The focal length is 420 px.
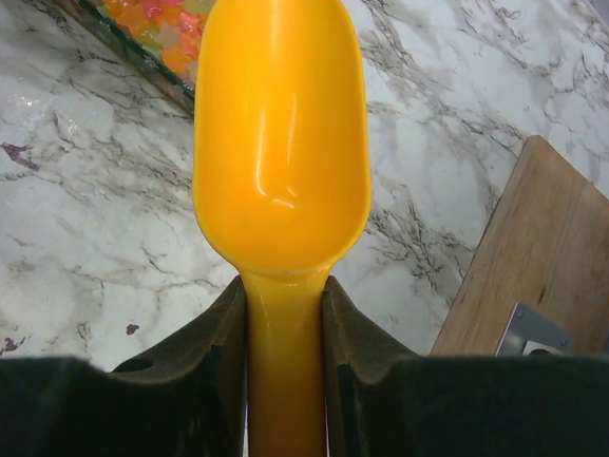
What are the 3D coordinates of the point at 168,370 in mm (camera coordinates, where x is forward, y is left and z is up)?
(69, 23, -24)

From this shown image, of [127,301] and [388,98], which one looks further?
[388,98]

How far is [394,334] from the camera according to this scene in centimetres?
39.9

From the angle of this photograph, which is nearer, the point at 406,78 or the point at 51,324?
the point at 51,324

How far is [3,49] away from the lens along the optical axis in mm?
284

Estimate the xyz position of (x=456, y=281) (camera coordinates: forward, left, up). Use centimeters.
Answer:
(42.6, -15.7, -5.5)

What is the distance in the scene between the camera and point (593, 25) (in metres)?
0.502

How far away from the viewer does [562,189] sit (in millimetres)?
463

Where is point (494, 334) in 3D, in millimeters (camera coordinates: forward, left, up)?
(428, -198, -110)

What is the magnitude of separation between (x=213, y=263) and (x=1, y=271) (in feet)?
0.480

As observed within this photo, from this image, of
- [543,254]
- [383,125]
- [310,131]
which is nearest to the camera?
[310,131]

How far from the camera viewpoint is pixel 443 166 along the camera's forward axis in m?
0.419

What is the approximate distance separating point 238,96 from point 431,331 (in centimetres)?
34.4

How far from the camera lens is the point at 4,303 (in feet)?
0.935

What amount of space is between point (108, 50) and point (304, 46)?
226mm

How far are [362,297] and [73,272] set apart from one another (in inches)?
9.49

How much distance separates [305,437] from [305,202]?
7.0 centimetres

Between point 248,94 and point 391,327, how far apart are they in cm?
30.7

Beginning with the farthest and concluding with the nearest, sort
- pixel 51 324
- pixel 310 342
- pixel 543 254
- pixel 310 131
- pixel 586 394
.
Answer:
pixel 543 254, pixel 51 324, pixel 310 131, pixel 310 342, pixel 586 394

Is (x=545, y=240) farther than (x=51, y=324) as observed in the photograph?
Yes

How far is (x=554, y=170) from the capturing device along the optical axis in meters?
0.459

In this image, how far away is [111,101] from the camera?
308mm

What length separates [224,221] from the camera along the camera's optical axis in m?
0.131
